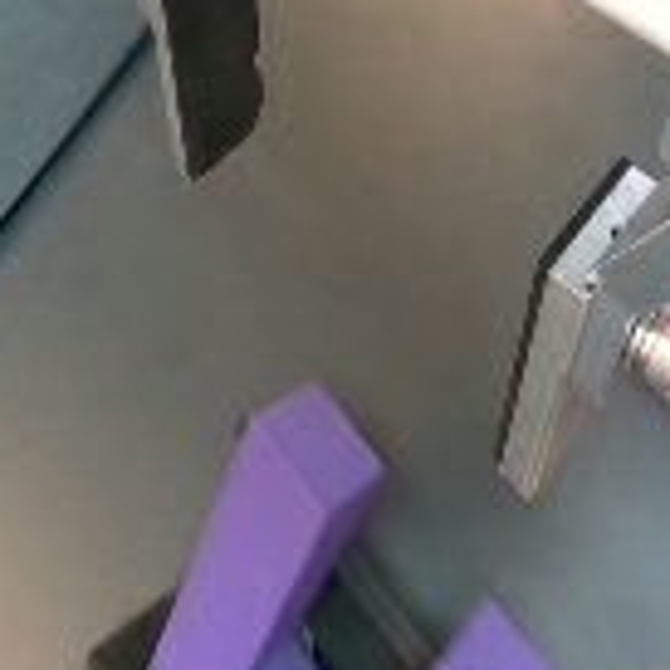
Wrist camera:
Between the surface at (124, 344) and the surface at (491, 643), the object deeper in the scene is the surface at (124, 344).
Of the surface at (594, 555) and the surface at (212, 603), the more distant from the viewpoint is the surface at (594, 555).
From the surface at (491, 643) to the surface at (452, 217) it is 0.150 m.
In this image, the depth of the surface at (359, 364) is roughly 0.305 m.
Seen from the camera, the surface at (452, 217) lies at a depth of 0.313 m.
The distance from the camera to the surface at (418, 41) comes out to 0.334 m.
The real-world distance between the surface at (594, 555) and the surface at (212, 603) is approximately 0.139 m.
